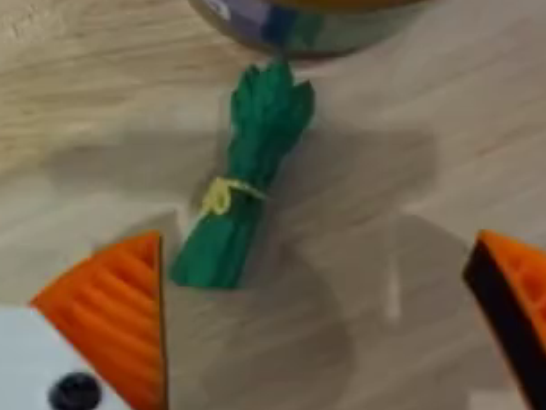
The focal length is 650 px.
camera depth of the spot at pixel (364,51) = 30.7 centimetres
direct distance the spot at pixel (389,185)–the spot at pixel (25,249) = 16.5 centimetres
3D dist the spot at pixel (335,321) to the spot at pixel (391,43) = 12.5 centimetres
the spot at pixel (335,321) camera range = 29.2 centimetres
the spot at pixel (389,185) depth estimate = 30.1 centimetres
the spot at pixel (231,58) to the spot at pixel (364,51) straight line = 5.8 centimetres
